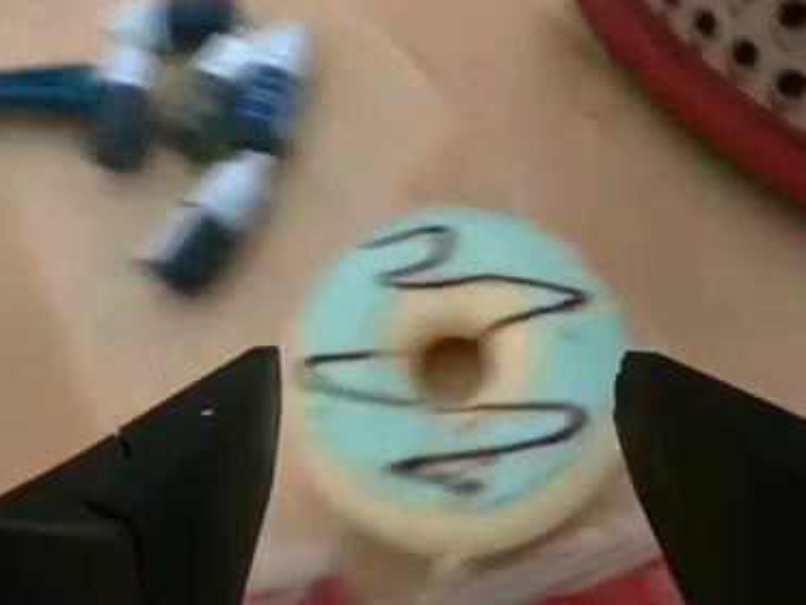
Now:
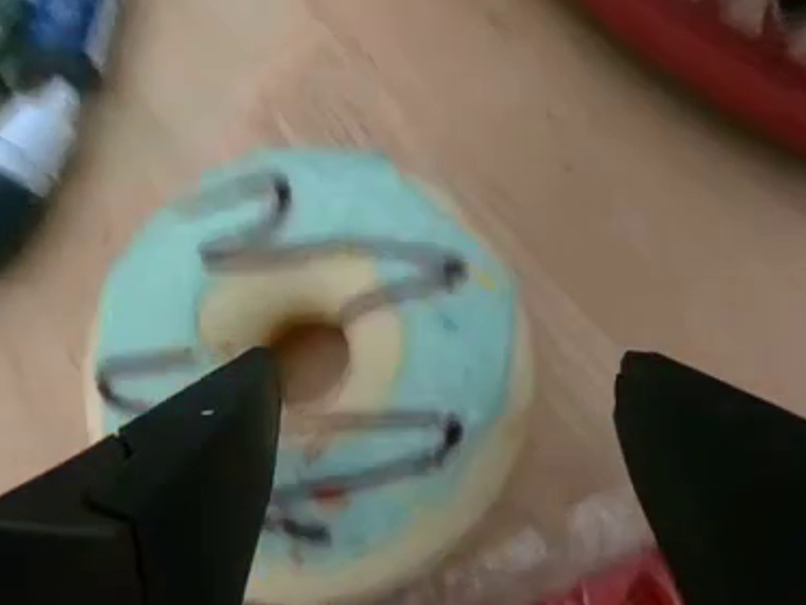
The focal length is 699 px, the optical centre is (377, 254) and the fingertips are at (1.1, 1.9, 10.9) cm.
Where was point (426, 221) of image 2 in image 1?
[555, 262]
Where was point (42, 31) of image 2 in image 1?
[243, 114]
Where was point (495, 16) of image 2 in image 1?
[595, 115]
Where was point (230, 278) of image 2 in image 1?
[401, 299]
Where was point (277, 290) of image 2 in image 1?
[438, 311]
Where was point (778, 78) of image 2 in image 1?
out of view
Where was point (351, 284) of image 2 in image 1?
[497, 306]
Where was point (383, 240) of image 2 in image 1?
[522, 275]
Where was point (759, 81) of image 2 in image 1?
out of view
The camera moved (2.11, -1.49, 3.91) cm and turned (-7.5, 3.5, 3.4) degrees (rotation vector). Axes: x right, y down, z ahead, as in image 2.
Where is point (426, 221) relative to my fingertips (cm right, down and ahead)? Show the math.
In image 1: (555, 262)
Lens distortion: small
Without the rotation = (555, 262) rotated by (7.5, -3.5, -3.4) degrees = (509, 161)
Shift in x = 509 - 426 = 83 px
Pixels from centre = 509 - 377 = 132 px
Depth = (focal length * move right - pixels from centre * move ahead) / shift = (699 * 2.11 - 132 * 3.91) / 83 = (1474.89 - 516.12) / 83 = 958.77 / 83 = 11.6 cm
Right of the camera = (x - centre x) * depth / focal length = (426 - 377) * 11.6 / 699 = 0.8 cm
Down from the camera = (y - centre y) * depth / focal length = (221 - 254) * 11.6 / 699 = -0.5 cm
Offset = (right, down, depth) - fingertips = (0.8, -0.5, 11.6) - (1.1, 1.9, 10.9) = (-0.3, -2.4, 0.7) cm
Is that point where the fingertips would close? no
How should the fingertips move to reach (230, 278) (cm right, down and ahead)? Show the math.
In image 1: (401, 299)
Lens distortion: small
Without the rotation = (401, 299) rotated by (7.5, -3.5, -3.4) degrees = (358, 207)
Shift in x = 358 - 230 = 128 px
Pixels from centre = 358 - 377 = -19 px
Depth = (focal length * move right - pixels from centre * move ahead) / shift = (699 * 2.11 - (-19) * 3.91) / 128 = (1474.89 - (-74.29)) / 128 = 1549.18 / 128 = 12.1 cm
Right of the camera = (x - centre x) * depth / focal length = (230 - 377) * 12.1 / 699 = -2.5 cm
Down from the camera = (y - centre y) * depth / focal length = (278 - 254) * 12.1 / 699 = 0.4 cm
Offset = (right, down, depth) - fingertips = (-2.5, 0.4, 12.1) - (1.1, 1.9, 10.9) = (-3.6, -1.5, 1.2) cm
Is that point where the fingertips would close? no
